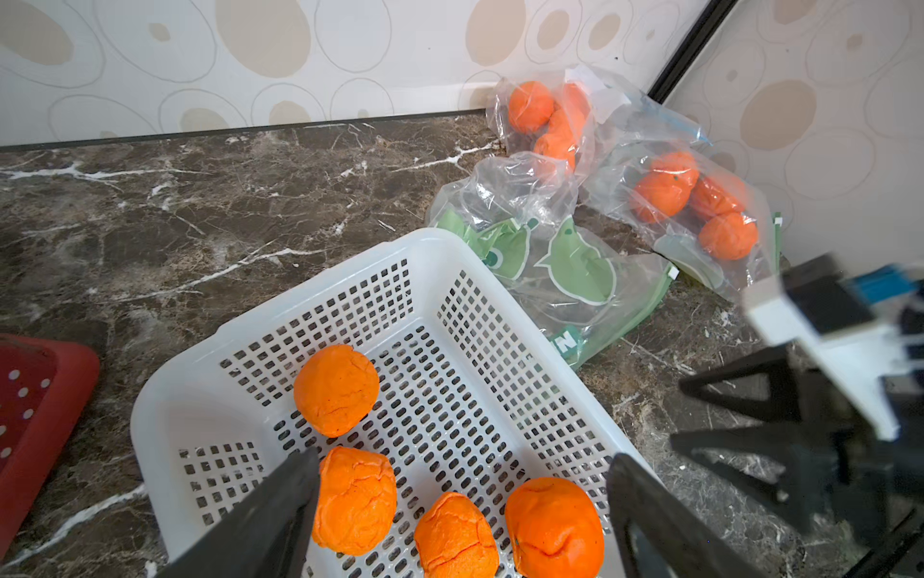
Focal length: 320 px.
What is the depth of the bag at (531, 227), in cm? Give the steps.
True size ~ 24.6 cm
Endpoints: (473, 170), (633, 327)
Size in the image = sqrt((633 - 473)**2 + (327 - 170)**2) = 224 px
Distance = focal length * true size / size in the image = 320 * 24.6 / 224 = 35.1 cm
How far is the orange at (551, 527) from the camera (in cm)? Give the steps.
True size ~ 7.1 cm
Endpoints: (507, 527), (601, 527)
Size in the image = 601 - 507 = 94 px
Distance = focal length * true size / size in the image = 320 * 7.1 / 94 = 24.2 cm
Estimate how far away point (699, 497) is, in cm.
34.4
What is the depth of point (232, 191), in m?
0.407
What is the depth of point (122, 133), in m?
0.434
